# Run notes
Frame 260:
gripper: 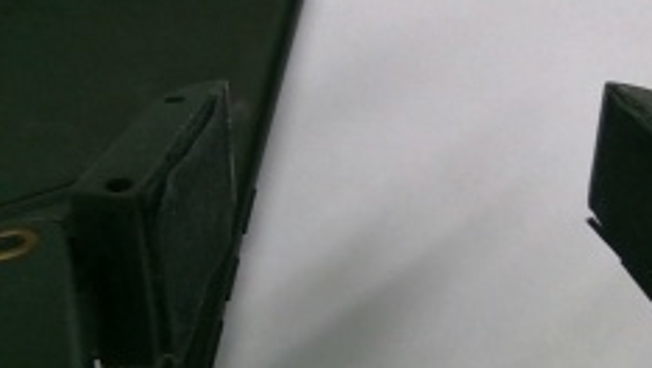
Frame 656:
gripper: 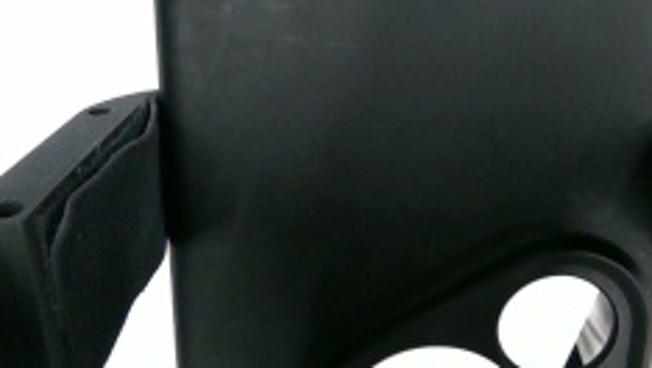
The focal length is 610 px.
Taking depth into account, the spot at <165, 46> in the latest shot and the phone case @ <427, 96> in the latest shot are 3.5 cm apart.
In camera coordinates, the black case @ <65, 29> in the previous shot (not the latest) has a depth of 14.7 cm.
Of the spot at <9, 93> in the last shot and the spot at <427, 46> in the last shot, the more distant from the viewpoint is the spot at <9, 93> in the last shot.
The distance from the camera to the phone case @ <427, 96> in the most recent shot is 7.8 cm.
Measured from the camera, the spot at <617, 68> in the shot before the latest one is 16.6 cm away.
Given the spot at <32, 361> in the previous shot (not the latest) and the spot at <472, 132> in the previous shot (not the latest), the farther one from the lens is the spot at <472, 132> in the previous shot (not the latest).
